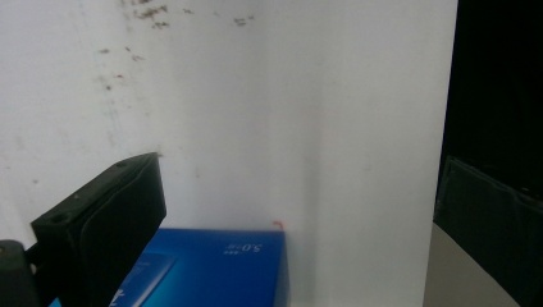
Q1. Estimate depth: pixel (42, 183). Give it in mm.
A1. Close to 301 millimetres.

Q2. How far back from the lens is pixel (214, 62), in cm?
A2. Maybe 23.6 centimetres.

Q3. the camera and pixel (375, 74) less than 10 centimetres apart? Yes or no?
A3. no

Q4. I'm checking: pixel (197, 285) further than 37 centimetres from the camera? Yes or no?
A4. no

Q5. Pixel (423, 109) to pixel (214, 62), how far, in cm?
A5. Somewhere around 17.8 centimetres.

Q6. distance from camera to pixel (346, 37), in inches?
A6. About 8.6 inches from the camera.

